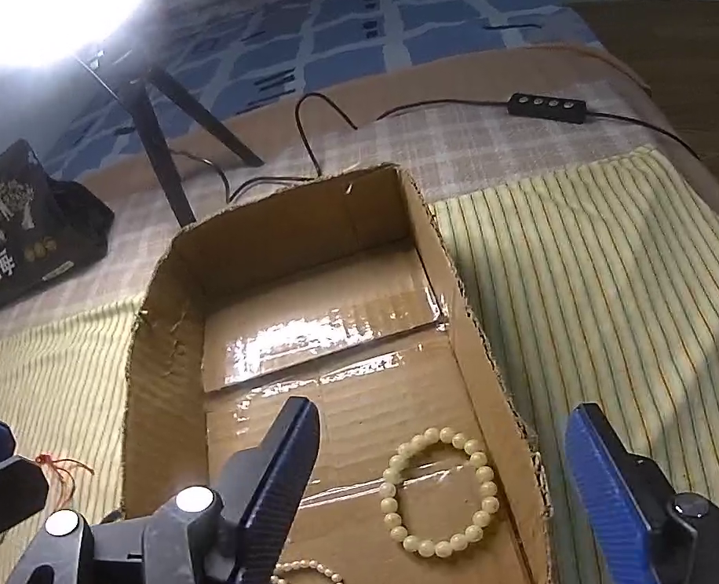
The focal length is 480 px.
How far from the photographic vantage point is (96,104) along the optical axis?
36.04 inches

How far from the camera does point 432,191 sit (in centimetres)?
35.6

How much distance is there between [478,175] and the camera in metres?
0.355

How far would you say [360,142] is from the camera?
429 mm

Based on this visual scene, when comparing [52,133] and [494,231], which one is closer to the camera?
[494,231]

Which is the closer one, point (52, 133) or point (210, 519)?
point (210, 519)

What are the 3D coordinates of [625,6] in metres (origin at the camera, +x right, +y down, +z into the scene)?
(0.879, -0.995, 1.264)

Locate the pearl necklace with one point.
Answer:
(312,580)

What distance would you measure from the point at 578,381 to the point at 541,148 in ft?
0.684

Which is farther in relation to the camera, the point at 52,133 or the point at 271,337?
the point at 52,133

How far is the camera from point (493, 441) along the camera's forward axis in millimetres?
206

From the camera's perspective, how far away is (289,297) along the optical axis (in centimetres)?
31.9

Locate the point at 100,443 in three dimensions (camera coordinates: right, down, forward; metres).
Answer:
(-0.190, 0.107, 0.300)

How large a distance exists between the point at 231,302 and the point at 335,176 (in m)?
0.115

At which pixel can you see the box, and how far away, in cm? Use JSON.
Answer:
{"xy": [150, 361], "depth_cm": 26.0}

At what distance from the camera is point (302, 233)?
314mm

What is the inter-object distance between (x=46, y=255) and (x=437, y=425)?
0.426 m

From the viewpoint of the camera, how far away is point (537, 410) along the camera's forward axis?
0.745 feet

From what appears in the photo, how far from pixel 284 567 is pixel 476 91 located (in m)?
0.433
